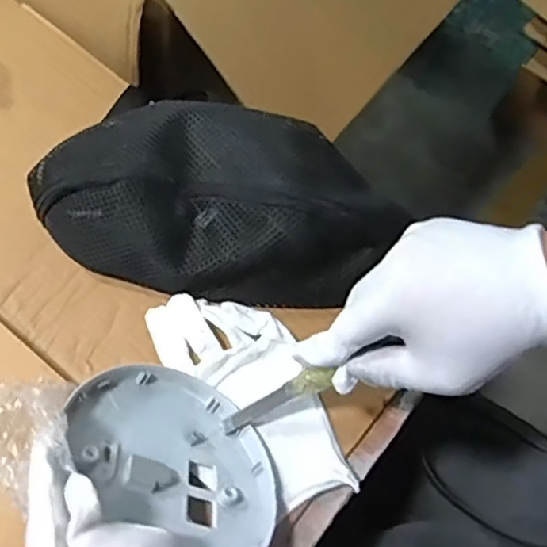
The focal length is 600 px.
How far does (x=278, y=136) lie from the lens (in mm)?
452

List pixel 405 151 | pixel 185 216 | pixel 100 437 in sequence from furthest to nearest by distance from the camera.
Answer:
1. pixel 405 151
2. pixel 185 216
3. pixel 100 437

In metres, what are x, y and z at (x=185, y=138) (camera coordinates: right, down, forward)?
(-0.063, -0.097, 0.425)

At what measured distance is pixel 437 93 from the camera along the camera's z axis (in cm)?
139.1

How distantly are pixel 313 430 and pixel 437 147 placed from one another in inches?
43.59

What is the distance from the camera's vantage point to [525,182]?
1.401 m

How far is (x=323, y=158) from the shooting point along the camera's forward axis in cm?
45.6

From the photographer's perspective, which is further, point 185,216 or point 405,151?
point 405,151

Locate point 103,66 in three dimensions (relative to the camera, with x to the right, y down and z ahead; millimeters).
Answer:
(-153, -187, 524)

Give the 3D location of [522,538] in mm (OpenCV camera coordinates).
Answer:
(178, 190, 466)

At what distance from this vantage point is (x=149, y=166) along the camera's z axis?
406 millimetres

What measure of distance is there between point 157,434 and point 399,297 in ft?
0.569

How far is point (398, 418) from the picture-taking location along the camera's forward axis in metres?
0.424

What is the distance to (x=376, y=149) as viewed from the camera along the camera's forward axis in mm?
1359

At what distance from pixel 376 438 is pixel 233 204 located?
18.3 cm

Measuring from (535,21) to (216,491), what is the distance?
3.386ft

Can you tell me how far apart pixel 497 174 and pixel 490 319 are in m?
1.190

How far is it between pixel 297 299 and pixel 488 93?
3.799 feet

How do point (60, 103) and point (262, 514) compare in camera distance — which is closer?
point (262, 514)

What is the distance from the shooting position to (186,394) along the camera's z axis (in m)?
0.406

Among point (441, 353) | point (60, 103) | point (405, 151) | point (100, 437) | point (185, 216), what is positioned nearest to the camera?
point (441, 353)

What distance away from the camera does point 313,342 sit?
0.369m

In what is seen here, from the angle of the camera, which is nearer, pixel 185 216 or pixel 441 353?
pixel 441 353
